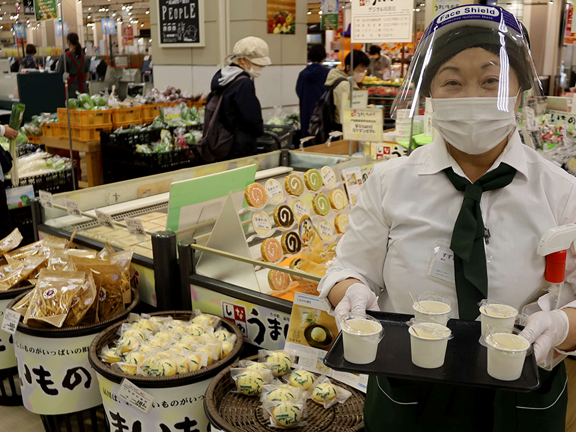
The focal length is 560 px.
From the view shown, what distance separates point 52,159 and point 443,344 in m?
5.01

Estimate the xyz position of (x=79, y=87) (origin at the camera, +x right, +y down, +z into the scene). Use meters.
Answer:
(-3.35, -2.07, 8.89)

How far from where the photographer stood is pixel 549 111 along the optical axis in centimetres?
583

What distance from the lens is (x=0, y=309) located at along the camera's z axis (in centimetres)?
252

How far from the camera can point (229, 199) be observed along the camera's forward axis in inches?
93.5

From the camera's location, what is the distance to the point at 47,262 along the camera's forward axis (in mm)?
2701

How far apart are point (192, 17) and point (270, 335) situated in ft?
22.2

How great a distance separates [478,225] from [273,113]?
23.4ft

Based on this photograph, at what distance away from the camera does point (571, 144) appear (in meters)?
4.87

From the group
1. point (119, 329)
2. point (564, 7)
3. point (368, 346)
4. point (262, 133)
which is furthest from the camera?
point (564, 7)

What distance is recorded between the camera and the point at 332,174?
309 centimetres

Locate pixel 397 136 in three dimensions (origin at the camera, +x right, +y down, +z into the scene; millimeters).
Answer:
(739, -534, 3767)

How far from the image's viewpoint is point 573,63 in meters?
15.4

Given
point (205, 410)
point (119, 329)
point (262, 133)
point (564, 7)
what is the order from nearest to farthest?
point (205, 410)
point (119, 329)
point (262, 133)
point (564, 7)

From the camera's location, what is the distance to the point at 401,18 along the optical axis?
393 cm

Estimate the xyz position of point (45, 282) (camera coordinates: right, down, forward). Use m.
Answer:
(-0.99, 0.27, 2.27)

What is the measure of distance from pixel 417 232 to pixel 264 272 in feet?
4.26

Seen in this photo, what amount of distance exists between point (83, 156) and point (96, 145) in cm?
203

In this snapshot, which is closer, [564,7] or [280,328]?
[280,328]

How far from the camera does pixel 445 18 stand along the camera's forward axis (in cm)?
131

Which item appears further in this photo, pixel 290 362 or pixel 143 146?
pixel 143 146

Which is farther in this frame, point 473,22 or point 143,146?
point 143,146

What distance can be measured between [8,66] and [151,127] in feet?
19.0
